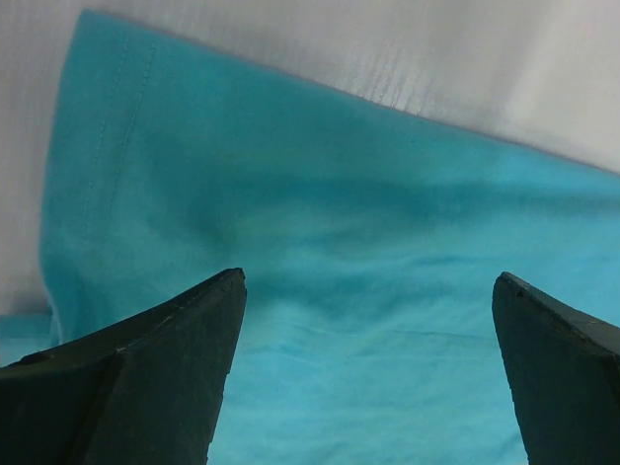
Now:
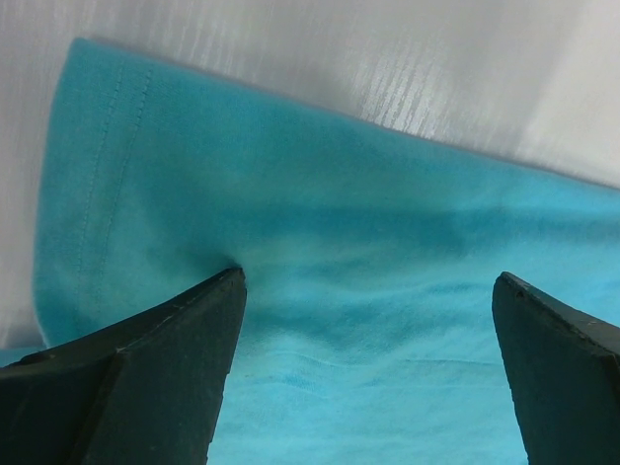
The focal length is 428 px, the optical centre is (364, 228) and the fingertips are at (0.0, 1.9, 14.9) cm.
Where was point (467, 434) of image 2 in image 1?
[456, 407]
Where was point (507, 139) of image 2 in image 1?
[488, 116]
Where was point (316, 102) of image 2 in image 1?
[309, 76]
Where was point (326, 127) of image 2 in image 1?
[319, 101]
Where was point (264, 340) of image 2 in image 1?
[260, 308]
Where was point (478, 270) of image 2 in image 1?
[463, 242]
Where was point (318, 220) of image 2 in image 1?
[311, 191]
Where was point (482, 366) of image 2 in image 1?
[468, 338]
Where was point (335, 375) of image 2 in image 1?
[328, 344]
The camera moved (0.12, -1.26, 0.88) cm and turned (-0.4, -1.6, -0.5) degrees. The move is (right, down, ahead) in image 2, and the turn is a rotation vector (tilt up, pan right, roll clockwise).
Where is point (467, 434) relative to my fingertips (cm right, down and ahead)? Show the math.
In image 1: (456, 407)
Lens distortion: small
With the camera's turn undone = (456, 407) rotated by (0.4, 1.6, 0.5) degrees = (467, 405)
Disparity in y = 405 - 434 = -29 px
Pixels from centre = 405 - 228 = 177 px
Depth = (focal length * move down - pixels from centre * move ahead) / disparity = (428 * (-1.26) - 177 * 0.88) / (-29) = (-539.28 - 155.76) / (-29) = -695.04 / (-29) = 24.0 cm
Right of the camera ≈ 5.8 cm
Down from the camera ≈ 11.7 cm
Offset = (right, down, depth) - fingertips = (5.8, 11.7, 24.0) - (0.0, 1.9, 14.9) = (5.8, 9.8, 9.1) cm
Would closing now pinch that exact spot? no
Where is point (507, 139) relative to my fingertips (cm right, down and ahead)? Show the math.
In image 1: (488, 116)
Lens distortion: small
With the camera's turn undone = (488, 116) rotated by (0.4, 1.6, 0.5) degrees = (502, 113)
Disparity in y = 113 - 139 = -26 px
Pixels from centre = 113 - 228 = -115 px
Depth = (focal length * move down - pixels from centre * move ahead) / disparity = (428 * (-1.26) - (-115) * 0.88) / (-26) = (-539.28 - (-101.2)) / (-26) = -438.08 / (-26) = 16.8 cm
Right of the camera = (x - centre x) * depth / focal length = (507 - 364) * 16.8 / 428 = 5.6 cm
Down from the camera = (y - centre y) * depth / focal length = (139 - 228) * 16.8 / 428 = -3.5 cm
Offset = (right, down, depth) - fingertips = (5.6, -3.5, 16.8) - (0.0, 1.9, 14.9) = (5.6, -5.4, 1.9) cm
Would closing now pinch that exact spot? no
